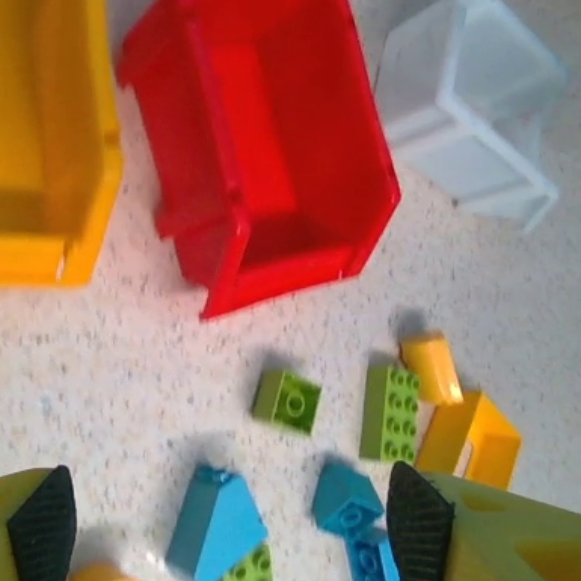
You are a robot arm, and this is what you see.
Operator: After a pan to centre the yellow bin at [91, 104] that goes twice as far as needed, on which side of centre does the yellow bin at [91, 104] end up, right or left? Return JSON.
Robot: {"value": "right"}
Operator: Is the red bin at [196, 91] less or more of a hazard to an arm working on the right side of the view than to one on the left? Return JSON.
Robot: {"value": "less"}
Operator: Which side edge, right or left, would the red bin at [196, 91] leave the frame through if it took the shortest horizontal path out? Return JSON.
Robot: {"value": "left"}
